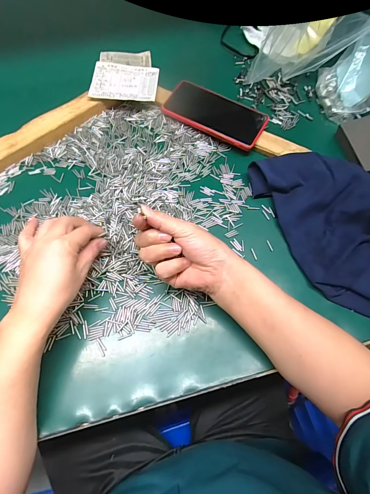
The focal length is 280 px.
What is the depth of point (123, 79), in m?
0.471
